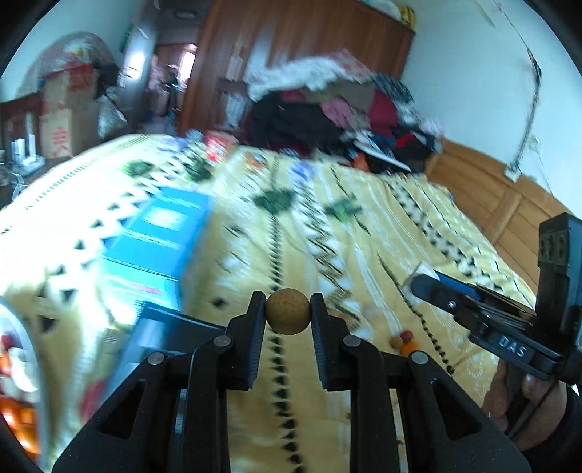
Depth of the surface at <456, 97> from the viewer?
Approximately 99.2 cm.
Depth of the surface at <289, 404> from the viewer?
Approximately 22.4 cm.
Depth of the surface at <132, 258> from the viewer?
Approximately 16.4 cm.
Depth of the surface at <288, 132> from the viewer?
Approximately 133.6 cm.
Depth of the surface at <226, 91> from the viewer?
Approximately 152.0 cm.
Depth of the surface at <381, 345> from the viewer?
Approximately 34.8 cm.
How far is the surface at <298, 131> from me, looking through this camera?
Approximately 133.1 cm.
